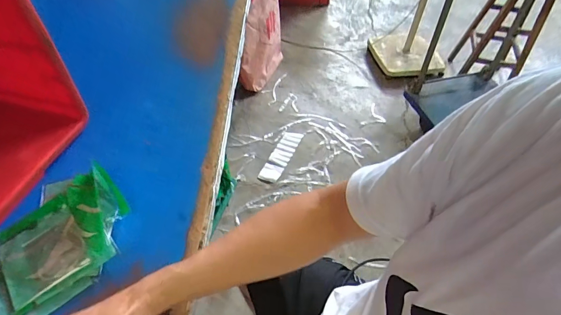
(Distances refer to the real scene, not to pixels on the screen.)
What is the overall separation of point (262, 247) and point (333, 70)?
1.647 metres

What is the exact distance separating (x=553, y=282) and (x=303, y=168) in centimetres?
130.1

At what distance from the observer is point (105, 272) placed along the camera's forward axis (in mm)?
454

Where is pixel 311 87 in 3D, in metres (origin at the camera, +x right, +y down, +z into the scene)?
(0.162, -0.367, 1.812)

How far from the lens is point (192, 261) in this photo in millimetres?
388

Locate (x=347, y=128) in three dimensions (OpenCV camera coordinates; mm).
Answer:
(317, -137, 1638)

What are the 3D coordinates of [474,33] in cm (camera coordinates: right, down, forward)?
(89.8, -57.5, 160.9)

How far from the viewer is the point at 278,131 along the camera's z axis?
165.8 cm

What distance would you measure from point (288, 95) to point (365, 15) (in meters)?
0.804

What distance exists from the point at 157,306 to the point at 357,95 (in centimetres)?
158.9

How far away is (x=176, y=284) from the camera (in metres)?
0.376

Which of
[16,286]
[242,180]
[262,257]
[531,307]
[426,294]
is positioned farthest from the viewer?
[242,180]

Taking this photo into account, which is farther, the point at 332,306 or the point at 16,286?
the point at 332,306

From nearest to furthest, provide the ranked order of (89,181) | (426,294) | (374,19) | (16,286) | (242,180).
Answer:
1. (426,294)
2. (16,286)
3. (89,181)
4. (242,180)
5. (374,19)

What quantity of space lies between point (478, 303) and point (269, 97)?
5.433 ft

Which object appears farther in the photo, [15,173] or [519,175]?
[15,173]

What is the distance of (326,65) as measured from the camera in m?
1.944

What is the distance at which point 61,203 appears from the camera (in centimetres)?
51.1

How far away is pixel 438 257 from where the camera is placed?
11.25 inches

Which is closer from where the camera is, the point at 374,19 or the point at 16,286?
the point at 16,286

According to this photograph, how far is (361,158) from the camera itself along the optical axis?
1550 mm

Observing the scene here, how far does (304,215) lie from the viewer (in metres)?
0.415

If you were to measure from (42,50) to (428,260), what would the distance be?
0.598 meters
